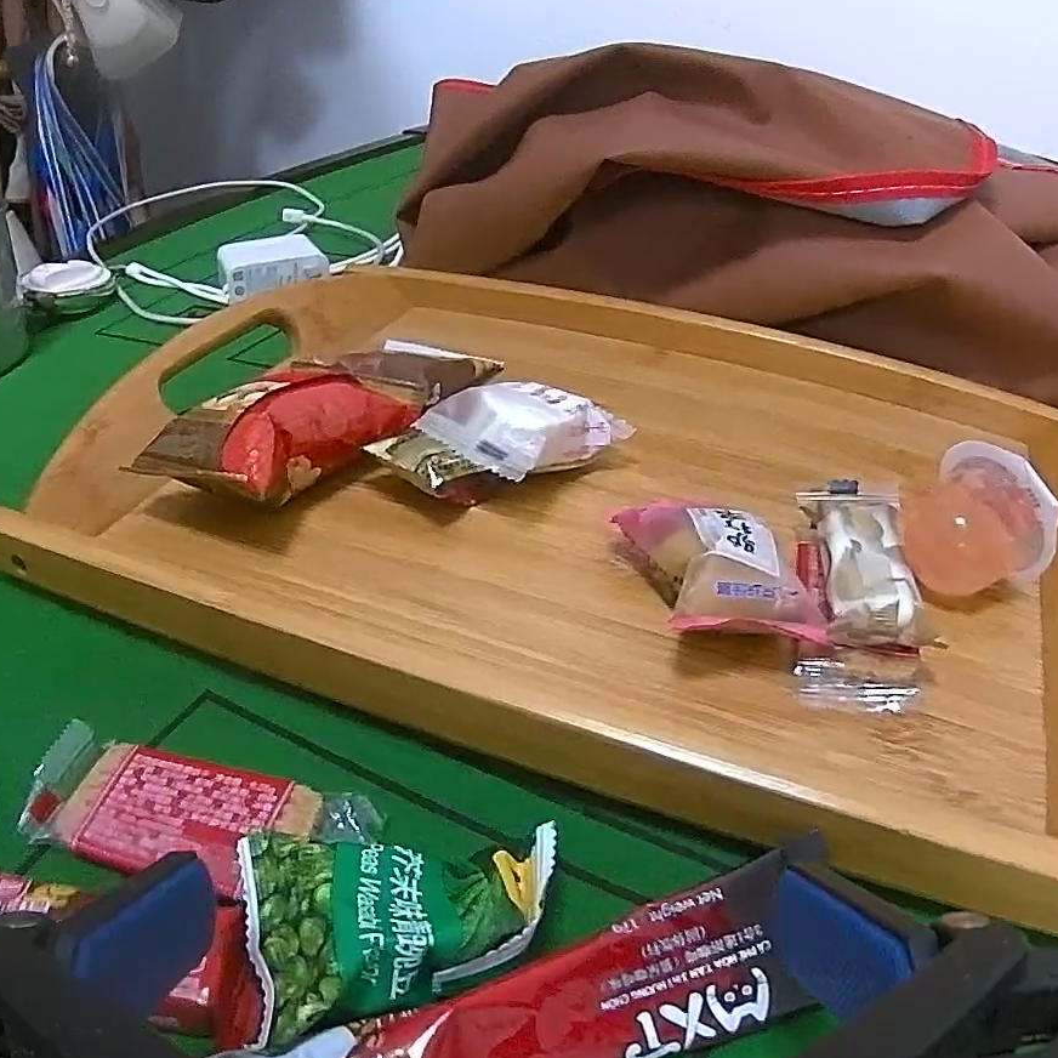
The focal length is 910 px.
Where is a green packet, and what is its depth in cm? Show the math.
Position in the image: (356, 931)
Opposite edges: (243, 942), (536, 933)
Size in pixels = √((536 − 243)² + (942 − 933)²) = 293 px
Physical size ≈ 5.7 cm
Distance from the camera = focal length × physical size / size in pixels = 910 × 5.7 / 293 = 17.7 cm
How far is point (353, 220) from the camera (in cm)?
61.4
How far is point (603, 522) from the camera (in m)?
0.288
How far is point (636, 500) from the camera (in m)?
0.298
